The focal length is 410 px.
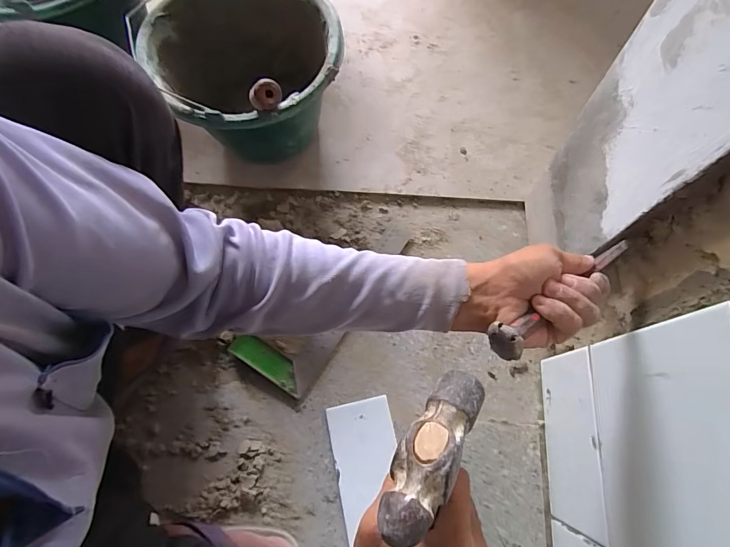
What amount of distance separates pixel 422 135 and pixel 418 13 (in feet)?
0.94

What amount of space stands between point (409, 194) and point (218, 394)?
16.44 inches

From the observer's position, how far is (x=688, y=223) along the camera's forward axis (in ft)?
1.06

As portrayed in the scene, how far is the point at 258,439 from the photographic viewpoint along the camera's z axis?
56.5 centimetres

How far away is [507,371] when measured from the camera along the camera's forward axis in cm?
57.5

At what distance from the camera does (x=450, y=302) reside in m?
0.32

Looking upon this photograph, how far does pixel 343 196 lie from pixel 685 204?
0.47m

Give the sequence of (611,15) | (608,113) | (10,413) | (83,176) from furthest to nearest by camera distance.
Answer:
(611,15) > (608,113) > (83,176) > (10,413)

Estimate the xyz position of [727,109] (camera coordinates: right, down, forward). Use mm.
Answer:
(242, -109, 259)

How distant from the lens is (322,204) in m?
0.67

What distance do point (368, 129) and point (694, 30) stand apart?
0.48 m

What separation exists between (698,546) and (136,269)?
0.58 meters

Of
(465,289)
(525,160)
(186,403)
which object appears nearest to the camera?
(465,289)

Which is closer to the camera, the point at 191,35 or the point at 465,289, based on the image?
the point at 465,289

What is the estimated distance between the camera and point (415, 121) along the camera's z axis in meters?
0.70

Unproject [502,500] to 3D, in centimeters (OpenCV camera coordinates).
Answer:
(17.6, 28.9, 51.4)

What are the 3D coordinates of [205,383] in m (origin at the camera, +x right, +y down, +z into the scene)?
(-0.227, 0.156, 0.592)

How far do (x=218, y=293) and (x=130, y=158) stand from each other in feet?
0.38

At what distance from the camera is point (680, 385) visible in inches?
17.66

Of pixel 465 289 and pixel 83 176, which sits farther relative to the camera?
pixel 465 289

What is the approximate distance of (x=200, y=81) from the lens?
67.8cm

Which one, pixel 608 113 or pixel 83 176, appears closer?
pixel 83 176

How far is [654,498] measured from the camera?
444 millimetres
